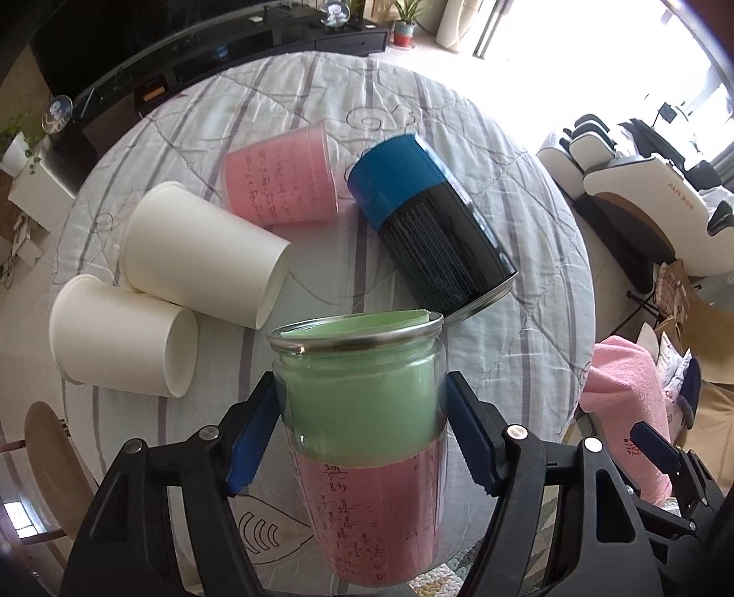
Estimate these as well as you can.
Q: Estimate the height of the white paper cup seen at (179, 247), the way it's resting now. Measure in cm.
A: It stands 6.6 centimeters high.
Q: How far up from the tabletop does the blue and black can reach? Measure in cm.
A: It's 5.7 centimeters tall.
